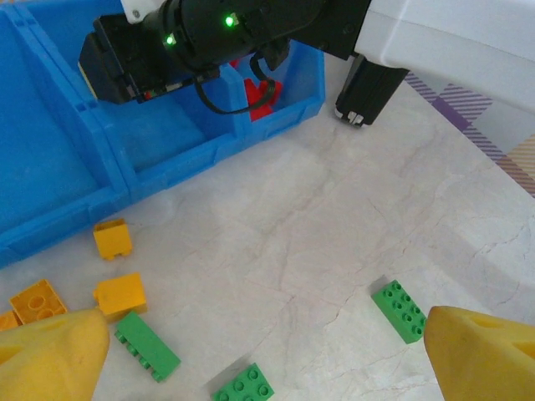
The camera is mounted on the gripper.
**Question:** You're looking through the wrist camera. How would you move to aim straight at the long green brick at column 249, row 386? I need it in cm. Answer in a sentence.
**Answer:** That's 1.3 centimeters left and 20.8 centimeters down.

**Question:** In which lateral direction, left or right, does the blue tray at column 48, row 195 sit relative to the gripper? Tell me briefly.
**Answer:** Left for the blue tray at column 48, row 195.

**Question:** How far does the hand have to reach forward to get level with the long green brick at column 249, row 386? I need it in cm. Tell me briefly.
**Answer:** The long green brick at column 249, row 386: 12.4 centimeters.

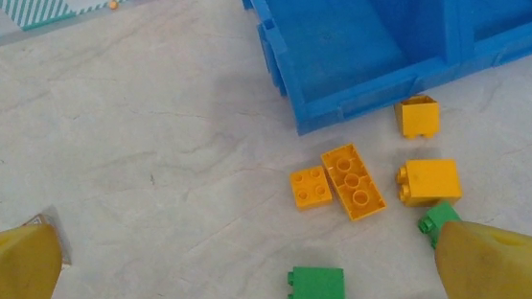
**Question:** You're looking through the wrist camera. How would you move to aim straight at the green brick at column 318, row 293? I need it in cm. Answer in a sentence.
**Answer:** That's 5.6 centimeters right and 18.0 centimeters down.

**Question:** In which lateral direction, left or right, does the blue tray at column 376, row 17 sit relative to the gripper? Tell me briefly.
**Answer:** Right for the blue tray at column 376, row 17.

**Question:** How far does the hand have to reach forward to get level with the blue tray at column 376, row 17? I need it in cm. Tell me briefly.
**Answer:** The blue tray at column 376, row 17: 35.4 centimeters.

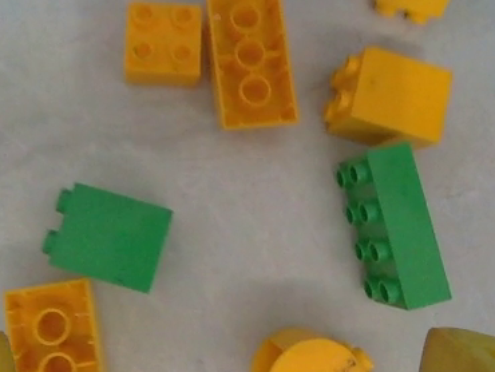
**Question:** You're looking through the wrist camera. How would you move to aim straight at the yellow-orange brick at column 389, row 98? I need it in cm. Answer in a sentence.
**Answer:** That's 7.1 centimeters right and 0.2 centimeters up.

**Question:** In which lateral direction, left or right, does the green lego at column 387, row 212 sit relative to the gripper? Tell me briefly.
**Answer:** Right for the green lego at column 387, row 212.

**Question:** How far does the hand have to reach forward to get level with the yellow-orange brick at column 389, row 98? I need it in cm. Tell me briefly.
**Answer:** The yellow-orange brick at column 389, row 98: 13.3 centimeters.

